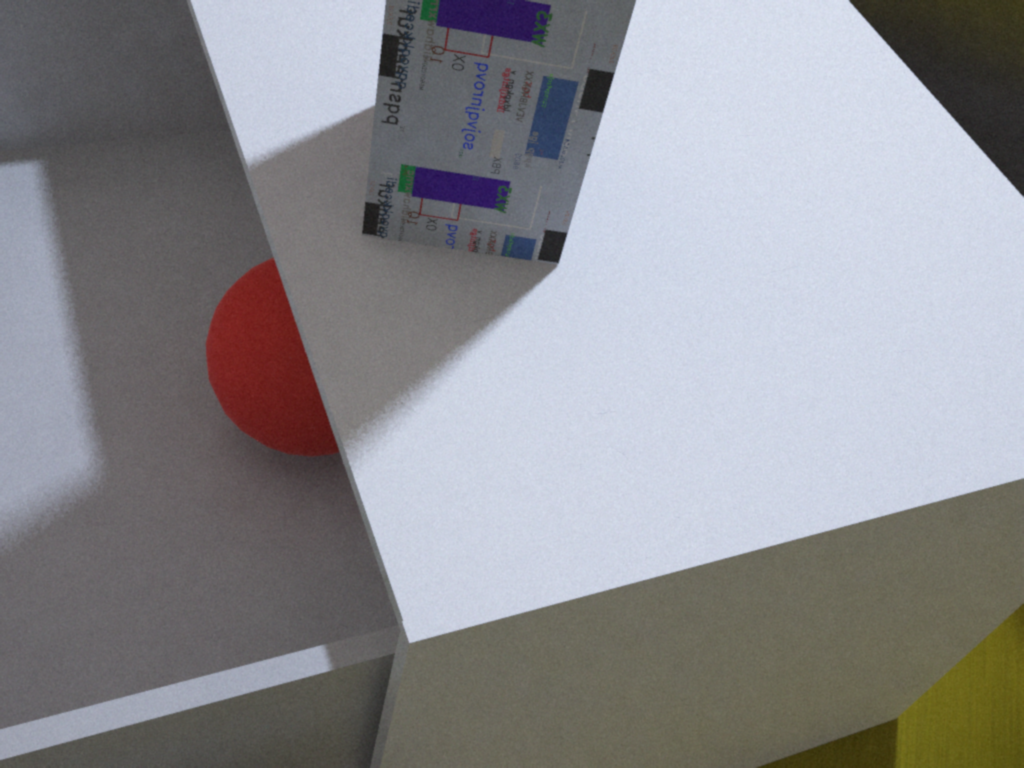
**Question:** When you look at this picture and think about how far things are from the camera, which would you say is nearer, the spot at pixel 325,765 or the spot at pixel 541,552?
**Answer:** The spot at pixel 541,552, it seems.

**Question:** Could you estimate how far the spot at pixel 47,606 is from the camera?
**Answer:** It's 0.406 metres away.

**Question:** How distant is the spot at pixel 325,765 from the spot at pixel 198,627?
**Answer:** 0.077 metres or so.

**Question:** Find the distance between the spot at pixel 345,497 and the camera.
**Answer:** Roughly 0.457 metres from the viewpoint.

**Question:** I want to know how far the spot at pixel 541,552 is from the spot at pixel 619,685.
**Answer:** The distance is about 0.090 metres.

